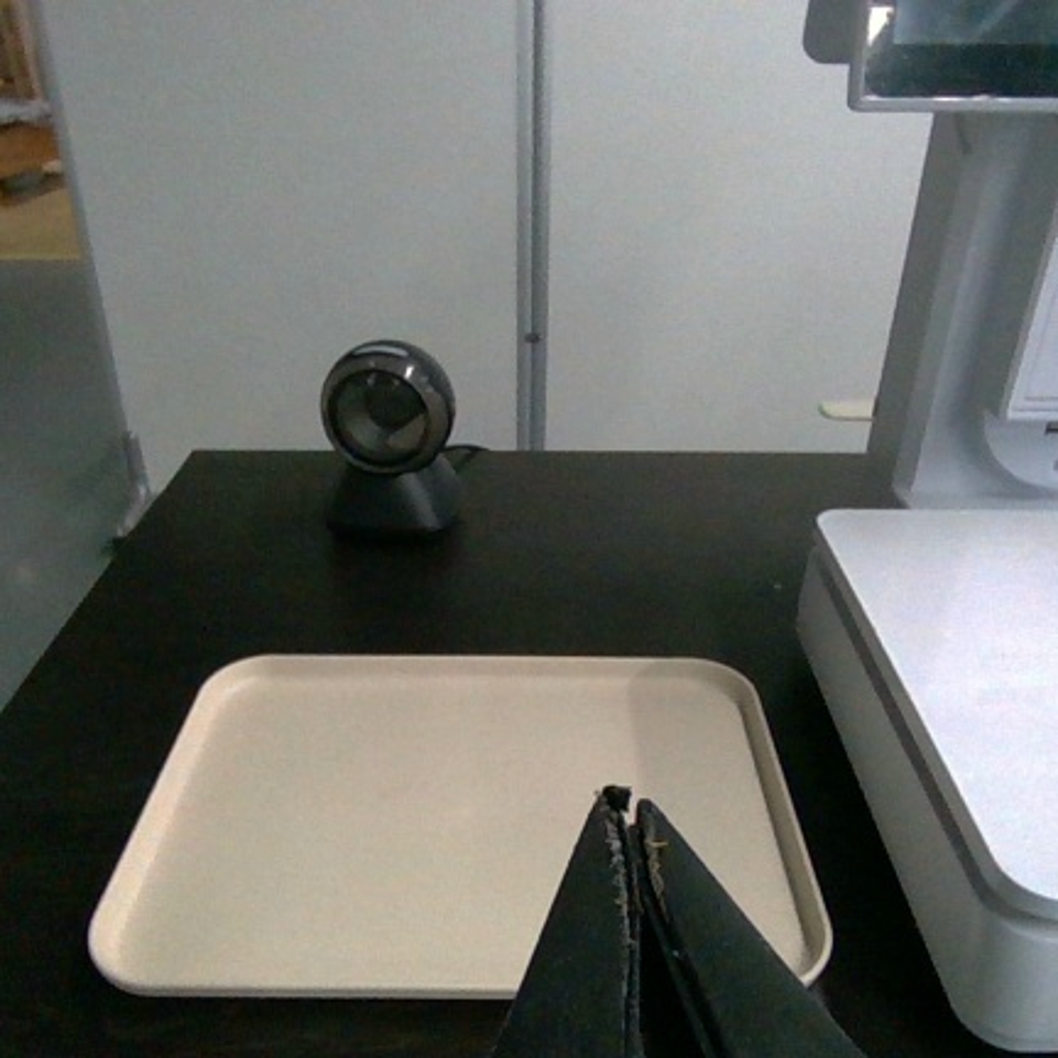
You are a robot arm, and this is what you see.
Which thirds line could the beige tray @ (x=358, y=821) reach without crossing the centre of the frame: right or left? Answer: left
Suppose the lens faces south horizontally: is the beige tray @ (x=358, y=821) more to the west or east of the image centre? Answer: east
